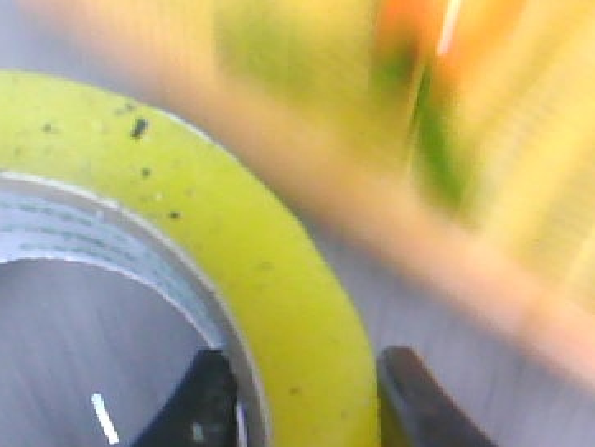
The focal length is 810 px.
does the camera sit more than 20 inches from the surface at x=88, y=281 No.
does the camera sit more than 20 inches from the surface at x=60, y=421 No.
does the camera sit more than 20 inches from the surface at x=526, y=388 No.
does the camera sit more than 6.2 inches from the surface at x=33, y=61 Yes.
